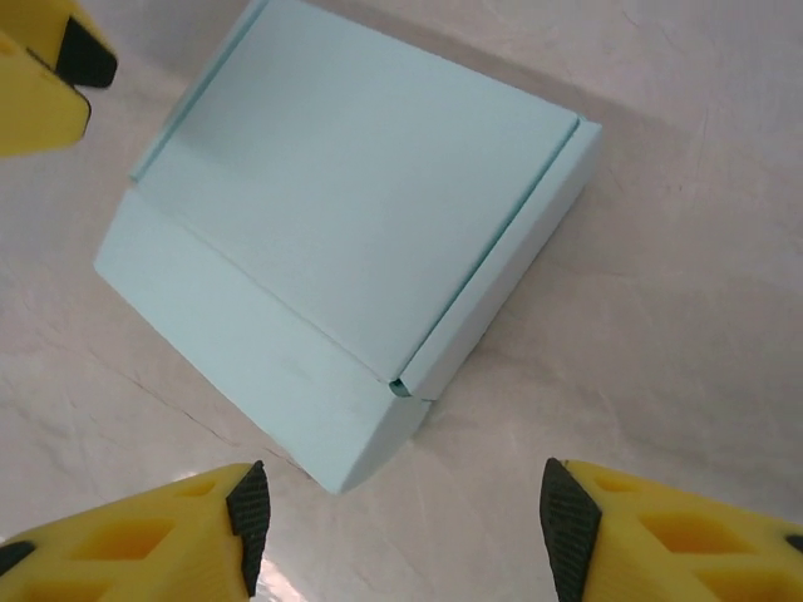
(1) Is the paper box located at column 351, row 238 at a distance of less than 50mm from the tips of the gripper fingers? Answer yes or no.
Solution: No.
